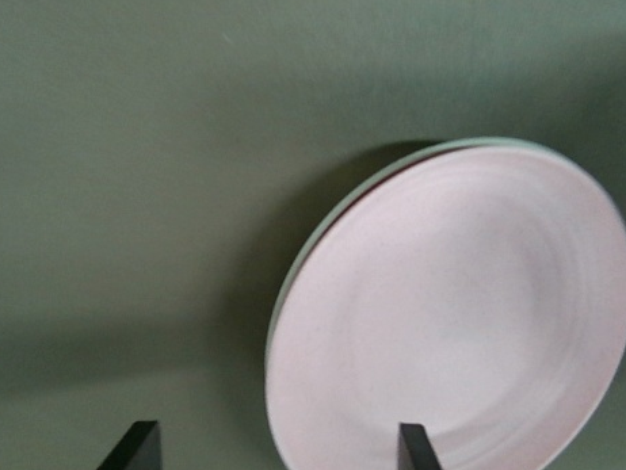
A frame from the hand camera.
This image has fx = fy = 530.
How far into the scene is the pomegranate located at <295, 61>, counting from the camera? No pomegranate in view
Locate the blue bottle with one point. Not in frame
